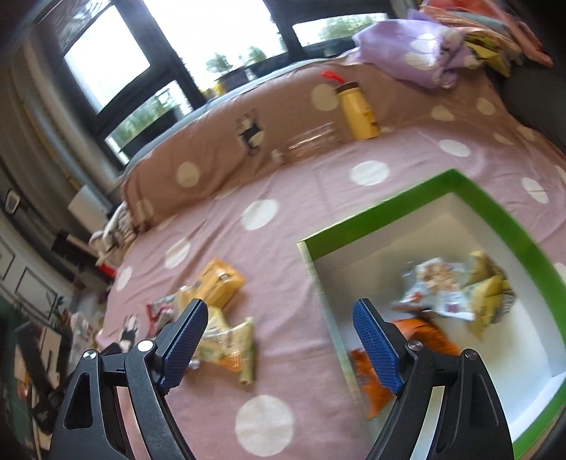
1. I want to know how far pixel column 183, row 187 is from the camera.
0.538 meters
2. Report the depth value at pixel column 469, row 223.
0.187 meters
3. Looking at this photo, is pixel column 431, row 334 or pixel column 244, row 94 farther from where the picture was taken?
pixel column 244, row 94
4. Could you estimate how far pixel column 301, row 206 is from the camera?
0.348 meters
